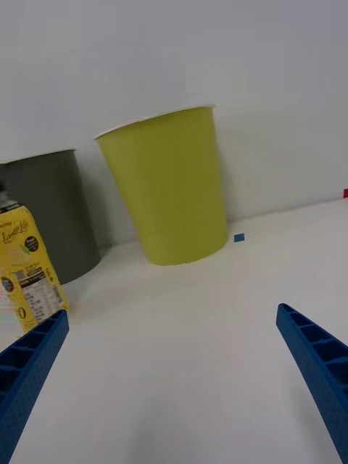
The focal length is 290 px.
The bottle at <27, 274> is the target; the vertical direction the light green bin at <170, 179> needs to travel in the image is down.
To be in the horizontal centre of the wrist-camera image, the bottle at <27, 274> would need to be nudged to the right.
The side of the image the light green bin at <170, 179> must move toward to reach the bottle at <27, 274> is the left.
In this picture, the light green bin at <170, 179> is positioned, with respect to the gray bin at <54, 191>, to the right.
Sliding the bottle at <27, 274> over to the gray bin at <54, 191> would move it in the image in this vertical direction: up.
